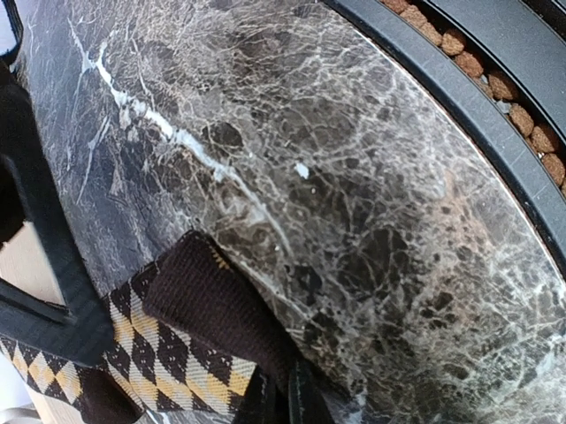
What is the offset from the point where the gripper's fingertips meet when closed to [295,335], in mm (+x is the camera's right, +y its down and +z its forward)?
(4, -14, 1)

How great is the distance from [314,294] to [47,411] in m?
0.233

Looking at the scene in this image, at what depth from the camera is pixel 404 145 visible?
0.237ft

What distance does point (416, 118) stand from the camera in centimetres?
7.0

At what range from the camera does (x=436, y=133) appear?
0.222 feet

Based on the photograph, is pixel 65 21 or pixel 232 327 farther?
pixel 65 21

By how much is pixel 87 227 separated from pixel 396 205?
0.591 ft

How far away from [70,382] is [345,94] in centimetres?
22.9

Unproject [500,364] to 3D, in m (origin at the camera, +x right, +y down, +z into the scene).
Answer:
(0.062, 0.042, 0.060)

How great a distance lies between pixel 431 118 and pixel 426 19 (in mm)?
34

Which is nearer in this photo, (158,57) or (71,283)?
(71,283)

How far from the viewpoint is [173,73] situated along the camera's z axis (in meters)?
0.115

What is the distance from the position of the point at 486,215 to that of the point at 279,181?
0.198 ft

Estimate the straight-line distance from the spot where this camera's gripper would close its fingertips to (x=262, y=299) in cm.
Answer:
2.7

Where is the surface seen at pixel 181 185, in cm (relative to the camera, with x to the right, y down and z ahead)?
(-3.7, -1.1, 11.6)

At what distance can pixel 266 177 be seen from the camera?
0.312 feet

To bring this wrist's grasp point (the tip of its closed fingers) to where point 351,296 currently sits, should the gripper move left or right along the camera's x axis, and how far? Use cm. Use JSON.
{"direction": "right", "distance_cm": 1.9}

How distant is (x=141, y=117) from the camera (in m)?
0.129

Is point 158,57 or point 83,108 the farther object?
point 83,108

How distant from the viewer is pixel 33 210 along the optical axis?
0.063 metres

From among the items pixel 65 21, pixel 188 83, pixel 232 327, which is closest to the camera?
pixel 232 327

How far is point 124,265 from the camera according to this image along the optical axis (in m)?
0.146

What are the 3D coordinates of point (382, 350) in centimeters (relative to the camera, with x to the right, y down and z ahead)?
(3.1, 4.0, 7.9)

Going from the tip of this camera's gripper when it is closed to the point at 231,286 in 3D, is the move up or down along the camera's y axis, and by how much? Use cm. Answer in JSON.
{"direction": "up", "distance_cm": 3.1}

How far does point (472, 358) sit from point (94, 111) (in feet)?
0.707

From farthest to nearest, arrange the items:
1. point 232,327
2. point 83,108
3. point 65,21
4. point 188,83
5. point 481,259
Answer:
point 65,21
point 83,108
point 188,83
point 232,327
point 481,259

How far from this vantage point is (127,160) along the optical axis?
5.37 inches
